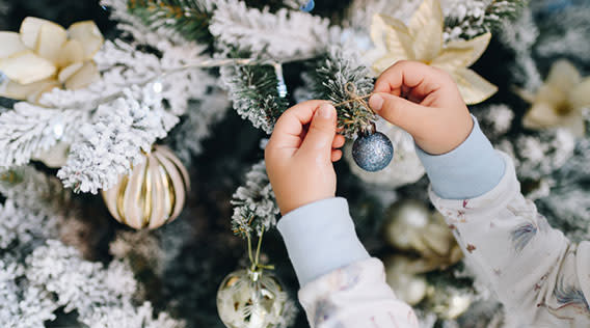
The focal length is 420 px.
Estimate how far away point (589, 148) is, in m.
0.509
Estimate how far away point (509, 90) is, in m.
0.534
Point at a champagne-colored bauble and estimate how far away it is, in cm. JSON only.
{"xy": [150, 191], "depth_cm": 41.1}
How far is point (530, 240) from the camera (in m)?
0.373
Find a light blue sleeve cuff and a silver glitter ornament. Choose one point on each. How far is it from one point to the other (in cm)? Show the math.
Light blue sleeve cuff: pixel (321, 239), depth ≈ 31.6 cm
Silver glitter ornament: pixel (372, 151), depth ≈ 30.5 cm
Offset across the image ≈ 7.6 cm
Depth offset = 31.6 − 30.5 = 1.1 cm
Total distance = √(offset across the image² + depth offset²) = √(7.6² + 1.1²) = 7.7 cm
